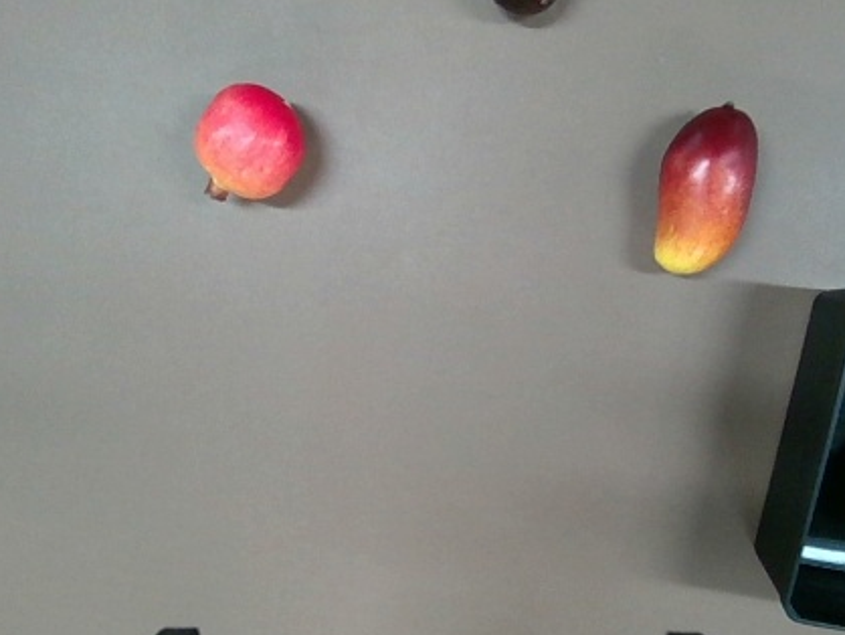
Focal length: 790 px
Which side of the image has the mango at (x=706, y=185) in it, right or left?
Options: left | right
-> right
If the frame stays fixed, which way must the picture move to put the box at (x=797, y=468) in the centre, right or left?
Options: left | right
-> left
